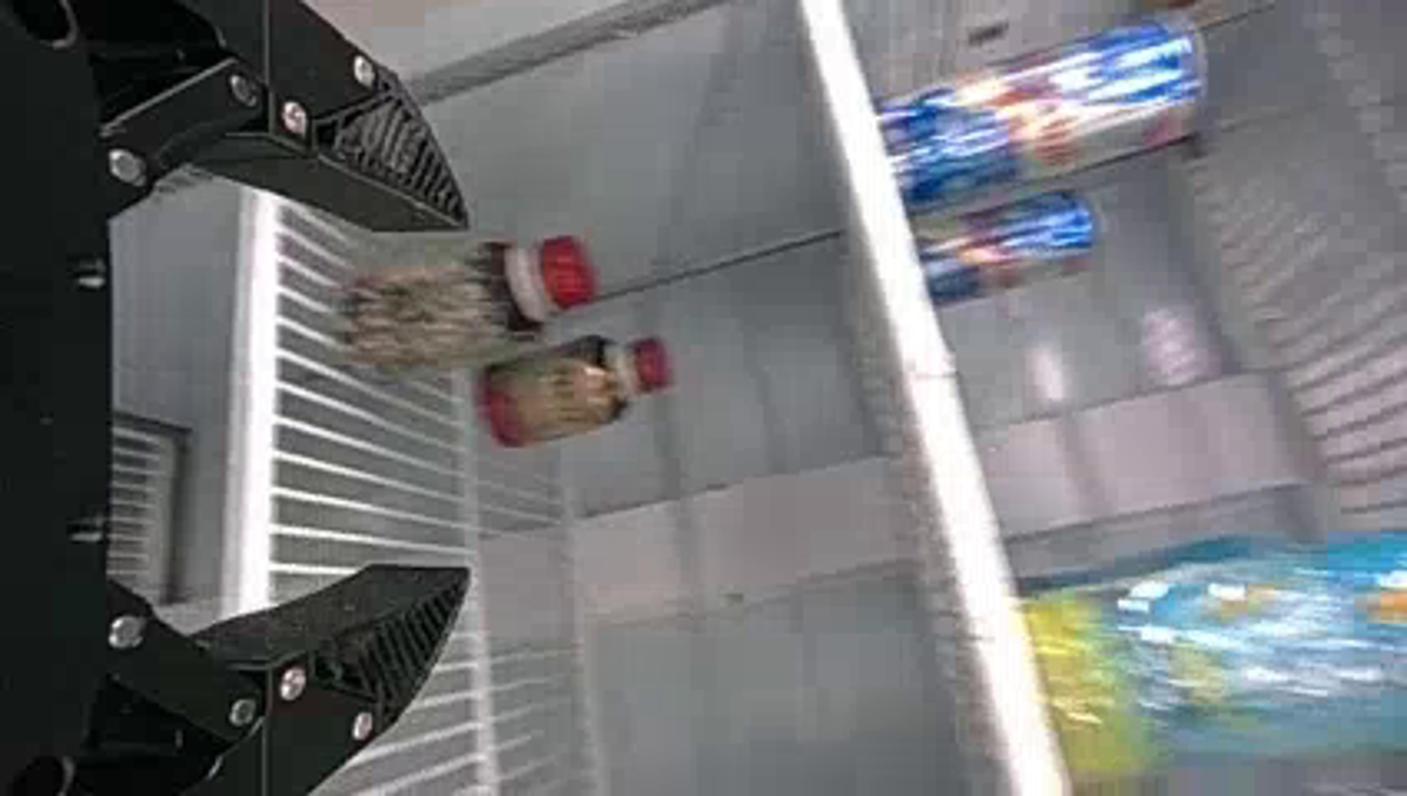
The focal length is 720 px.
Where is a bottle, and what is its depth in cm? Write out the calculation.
Location: (555, 393)
Opposite edges: (487, 415), (664, 359)
Apparent size = sqrt((664 - 487)^2 + (415 - 359)^2) = 186 px
Real size ≈ 12.6 cm
Distance = focal length * real size / apparent size = 720 * 12.6 / 186 = 48.8 cm
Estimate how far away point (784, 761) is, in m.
0.546
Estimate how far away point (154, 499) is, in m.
0.728
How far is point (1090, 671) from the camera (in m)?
0.242
